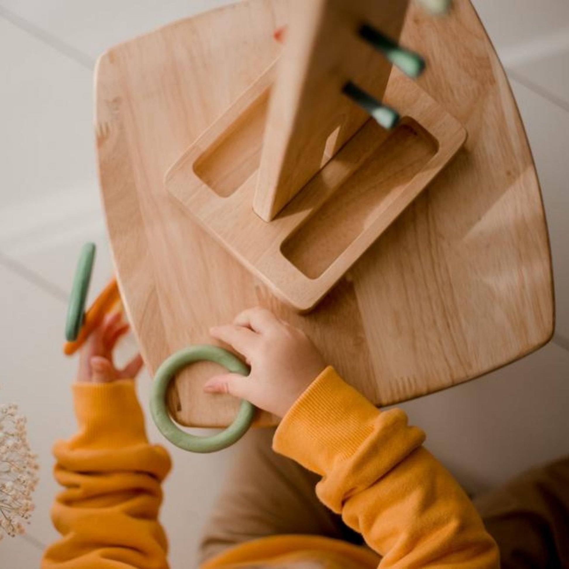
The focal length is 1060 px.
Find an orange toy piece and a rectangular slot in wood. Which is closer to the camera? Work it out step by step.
Orange toy piece: pixel (95, 316), depth ≈ 86.7 cm
Rectangular slot in wood: pixel (359, 201), depth ≈ 73.3 cm
Comparison: 73.3 < 86.7
Closer to the camera: rectangular slot in wood
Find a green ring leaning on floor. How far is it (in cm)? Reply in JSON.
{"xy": [165, 416], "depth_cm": 72.7}
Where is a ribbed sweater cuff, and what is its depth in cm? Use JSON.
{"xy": [325, 424], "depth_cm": 70.8}
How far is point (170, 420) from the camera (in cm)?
72.4
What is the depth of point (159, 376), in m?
0.72
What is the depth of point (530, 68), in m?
1.10
